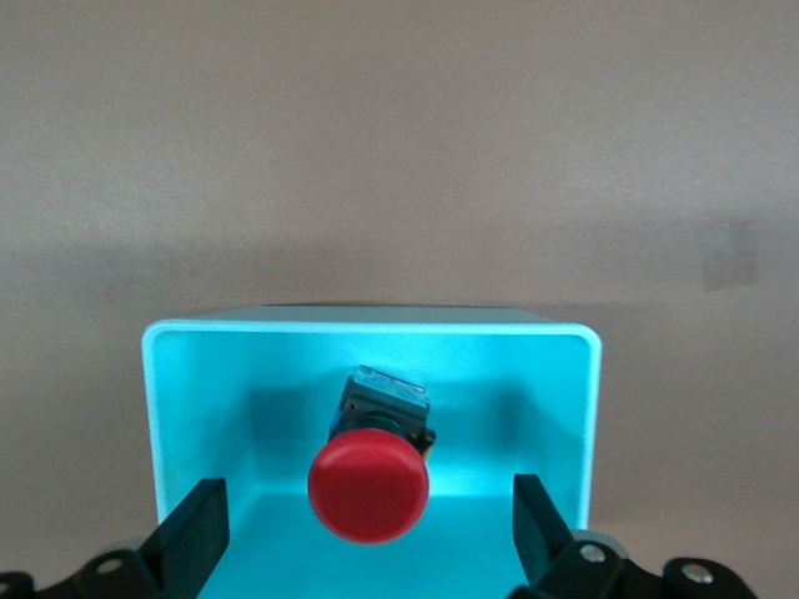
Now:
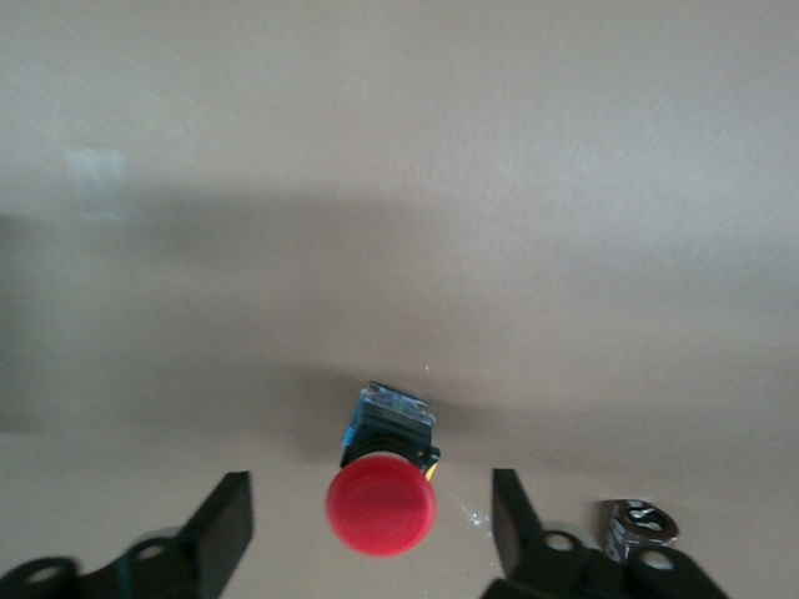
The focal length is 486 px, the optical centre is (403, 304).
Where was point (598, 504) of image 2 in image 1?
out of view
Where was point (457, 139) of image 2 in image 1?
out of view
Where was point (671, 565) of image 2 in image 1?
on the gripper
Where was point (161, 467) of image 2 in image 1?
[764, 544]
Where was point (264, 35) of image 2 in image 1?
out of view
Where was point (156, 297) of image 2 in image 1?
[777, 367]
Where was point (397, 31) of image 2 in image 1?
out of view
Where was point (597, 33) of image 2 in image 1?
out of view
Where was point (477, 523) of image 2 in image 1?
out of view
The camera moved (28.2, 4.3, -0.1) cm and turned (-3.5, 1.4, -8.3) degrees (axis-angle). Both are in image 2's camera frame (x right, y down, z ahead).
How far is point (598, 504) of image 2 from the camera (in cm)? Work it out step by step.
Same point in image 1: out of view, so can't triangulate
Depth ≈ 25.4 cm
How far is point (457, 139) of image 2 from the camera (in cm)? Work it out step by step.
Same point in image 1: out of view, so can't triangulate
Depth ≈ 21.3 cm
